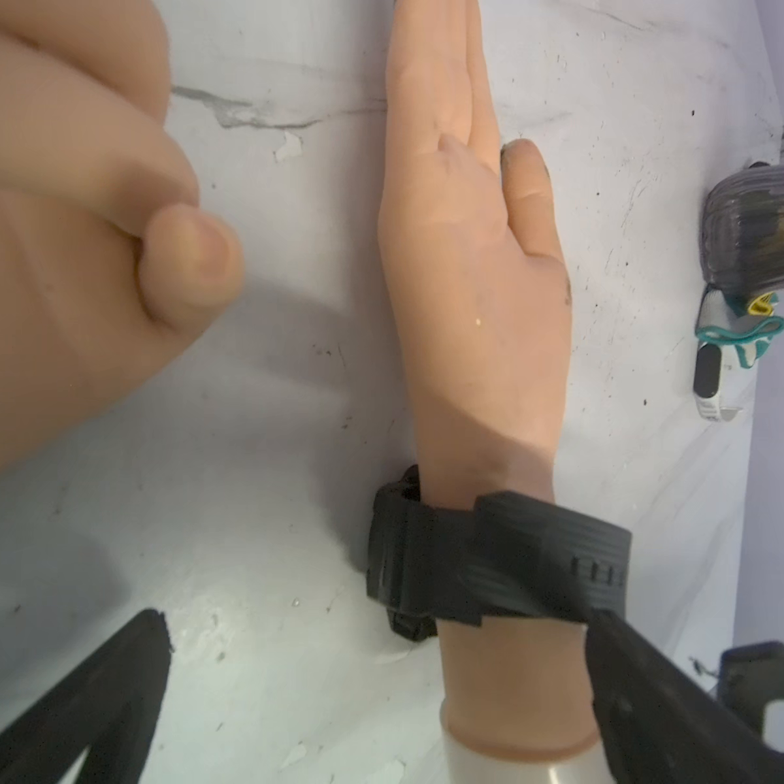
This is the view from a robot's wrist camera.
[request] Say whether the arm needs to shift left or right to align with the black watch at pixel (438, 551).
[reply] right
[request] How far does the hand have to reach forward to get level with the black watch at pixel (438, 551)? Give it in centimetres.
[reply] 2.4 cm
